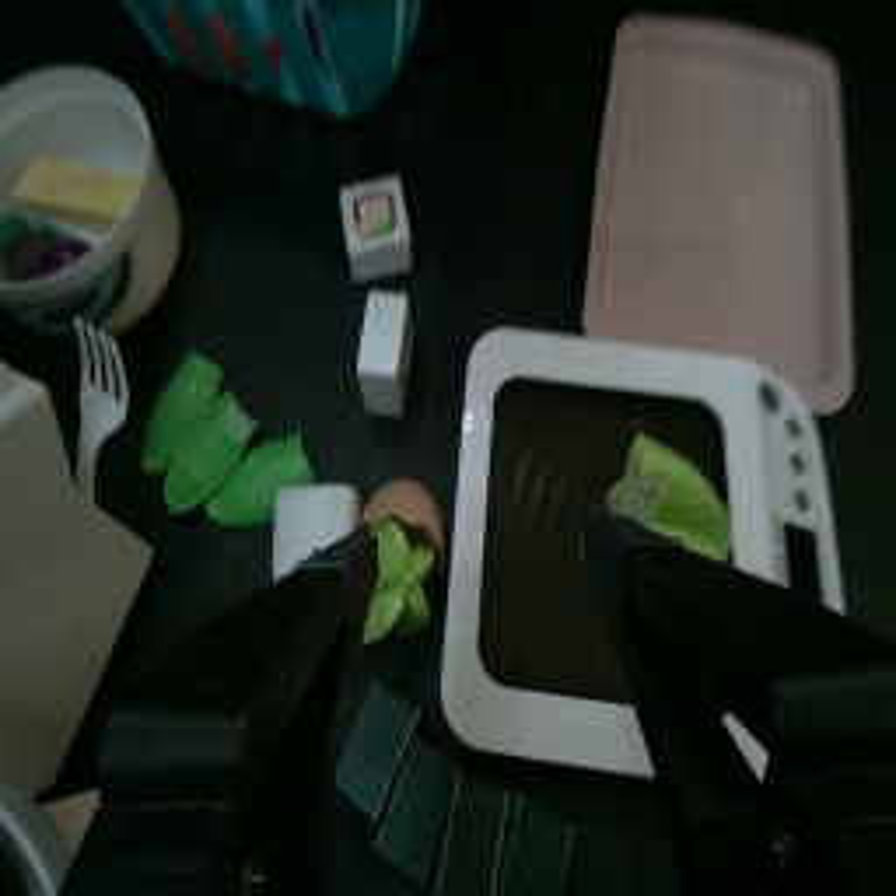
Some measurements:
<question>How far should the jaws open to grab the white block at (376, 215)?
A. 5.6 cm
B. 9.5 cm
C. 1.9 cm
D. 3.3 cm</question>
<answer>D</answer>
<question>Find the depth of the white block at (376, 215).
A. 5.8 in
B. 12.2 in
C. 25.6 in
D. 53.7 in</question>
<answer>B</answer>
